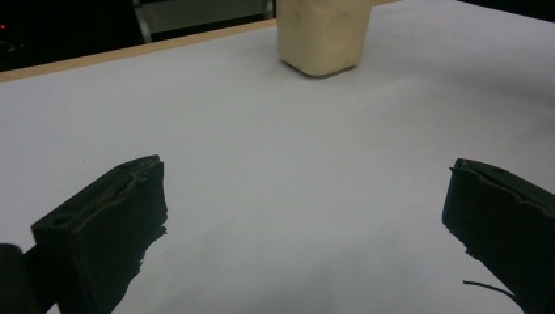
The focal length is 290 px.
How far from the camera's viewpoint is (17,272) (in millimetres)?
48

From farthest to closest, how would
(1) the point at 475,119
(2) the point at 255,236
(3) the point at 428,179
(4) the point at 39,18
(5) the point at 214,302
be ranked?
(4) the point at 39,18
(1) the point at 475,119
(3) the point at 428,179
(2) the point at 255,236
(5) the point at 214,302

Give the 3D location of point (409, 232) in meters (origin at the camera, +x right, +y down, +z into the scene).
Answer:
(0.080, 0.046, 0.173)

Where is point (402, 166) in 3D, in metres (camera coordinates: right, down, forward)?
(0.095, 0.007, 0.215)

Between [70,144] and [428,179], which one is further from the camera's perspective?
[70,144]

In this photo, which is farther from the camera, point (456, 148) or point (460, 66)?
point (460, 66)

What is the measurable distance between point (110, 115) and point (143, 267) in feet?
0.576

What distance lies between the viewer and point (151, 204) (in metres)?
0.078

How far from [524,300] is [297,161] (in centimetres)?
16.1

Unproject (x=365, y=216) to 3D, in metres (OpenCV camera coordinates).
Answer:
(0.057, 0.038, 0.182)

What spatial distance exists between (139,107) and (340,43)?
216 millimetres

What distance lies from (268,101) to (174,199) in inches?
5.55

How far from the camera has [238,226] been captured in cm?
17.7

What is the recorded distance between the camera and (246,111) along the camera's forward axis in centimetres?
27.3

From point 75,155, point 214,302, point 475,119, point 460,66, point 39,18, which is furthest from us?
point 39,18

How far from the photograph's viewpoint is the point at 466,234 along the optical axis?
0.274 ft

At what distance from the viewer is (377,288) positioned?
148mm

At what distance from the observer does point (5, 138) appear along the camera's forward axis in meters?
0.247

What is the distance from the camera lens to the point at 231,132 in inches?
9.79

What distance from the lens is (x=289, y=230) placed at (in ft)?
0.573

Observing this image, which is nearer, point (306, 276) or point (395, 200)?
point (306, 276)

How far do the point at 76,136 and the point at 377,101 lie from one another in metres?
0.282

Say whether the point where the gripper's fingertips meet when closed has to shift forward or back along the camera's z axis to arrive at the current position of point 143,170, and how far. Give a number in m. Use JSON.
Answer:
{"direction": "back", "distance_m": 0.037}

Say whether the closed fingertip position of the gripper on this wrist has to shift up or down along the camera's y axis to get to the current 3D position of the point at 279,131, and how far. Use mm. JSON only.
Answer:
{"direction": "up", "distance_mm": 30}

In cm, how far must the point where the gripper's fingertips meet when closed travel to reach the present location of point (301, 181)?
9.3

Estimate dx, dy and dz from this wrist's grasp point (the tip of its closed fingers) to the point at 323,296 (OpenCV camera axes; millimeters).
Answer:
(14, 64, 32)

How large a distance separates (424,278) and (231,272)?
0.343 ft
